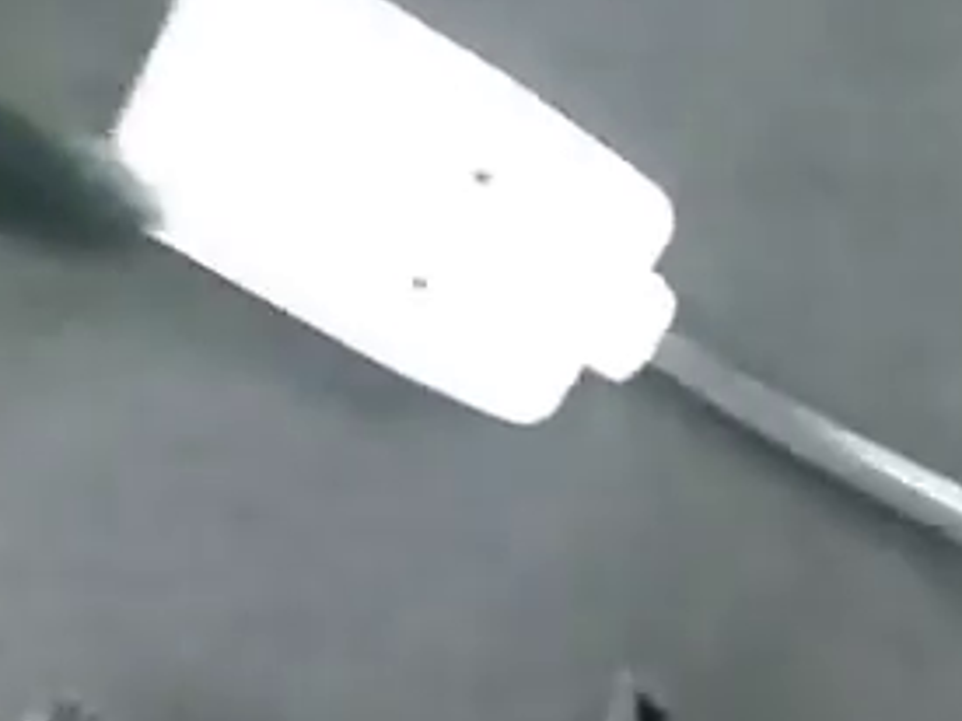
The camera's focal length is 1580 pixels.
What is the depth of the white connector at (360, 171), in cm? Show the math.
Physical size ≈ 6.2 cm
Edge pixels: (154, 48), (652, 346)
Size in the image = √((652 - 154)² + (346 - 48)²) = 580 px
Depth = focal length · physical size / size in the image = 1580 · 6.2 / 580 = 16.9 cm
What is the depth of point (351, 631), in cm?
19.2
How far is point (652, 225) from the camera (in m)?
0.170
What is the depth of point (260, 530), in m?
0.186
